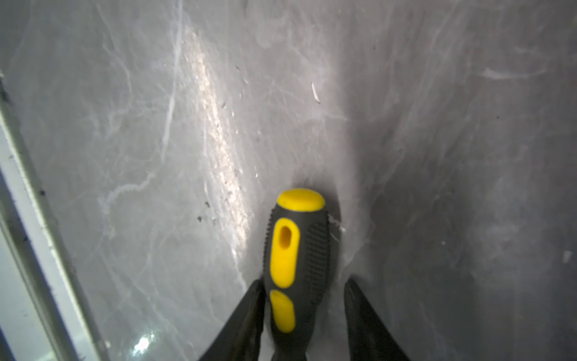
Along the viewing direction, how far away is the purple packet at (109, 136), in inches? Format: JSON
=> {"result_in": null}
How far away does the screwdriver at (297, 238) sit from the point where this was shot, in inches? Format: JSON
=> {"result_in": 2.7}
